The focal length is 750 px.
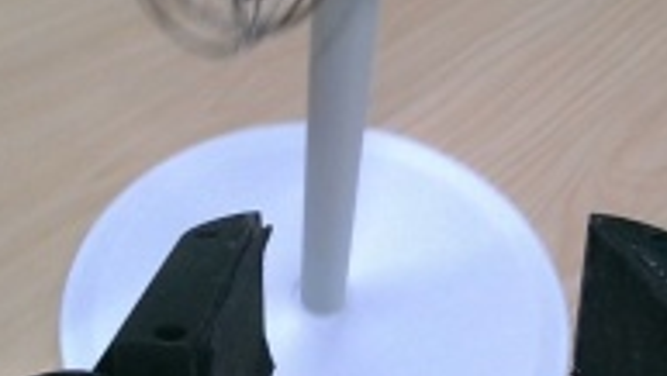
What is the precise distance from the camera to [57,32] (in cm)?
44.2

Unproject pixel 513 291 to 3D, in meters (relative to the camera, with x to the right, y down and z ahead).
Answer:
(0.078, 0.045, 0.320)

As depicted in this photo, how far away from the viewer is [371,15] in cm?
21.5

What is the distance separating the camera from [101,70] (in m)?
0.421

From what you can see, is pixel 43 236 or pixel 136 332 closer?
pixel 136 332

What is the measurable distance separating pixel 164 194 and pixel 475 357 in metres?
0.157

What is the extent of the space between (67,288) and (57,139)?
0.103 m

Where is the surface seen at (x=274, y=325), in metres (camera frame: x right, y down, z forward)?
(-0.023, 0.056, 0.302)

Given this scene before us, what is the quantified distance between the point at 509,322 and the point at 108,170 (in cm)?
20.3

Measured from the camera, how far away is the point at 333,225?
27.3 centimetres

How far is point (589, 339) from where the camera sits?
10.9cm

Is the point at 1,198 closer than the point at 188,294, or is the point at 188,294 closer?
the point at 188,294

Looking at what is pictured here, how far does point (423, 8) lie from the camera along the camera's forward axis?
483 millimetres

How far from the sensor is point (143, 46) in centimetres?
43.8

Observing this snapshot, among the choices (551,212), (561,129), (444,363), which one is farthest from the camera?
(561,129)

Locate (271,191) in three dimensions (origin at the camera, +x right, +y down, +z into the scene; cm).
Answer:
(-2.8, 0.2, 35.3)

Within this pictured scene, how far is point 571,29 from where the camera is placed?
1.572ft

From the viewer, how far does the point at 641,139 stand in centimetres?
41.1

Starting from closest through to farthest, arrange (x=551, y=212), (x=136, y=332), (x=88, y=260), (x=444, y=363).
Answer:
(x=136, y=332) → (x=444, y=363) → (x=88, y=260) → (x=551, y=212)

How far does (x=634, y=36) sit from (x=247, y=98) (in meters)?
0.250

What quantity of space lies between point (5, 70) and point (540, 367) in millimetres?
314

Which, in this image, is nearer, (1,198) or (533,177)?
(1,198)

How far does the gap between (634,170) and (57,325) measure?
293 mm
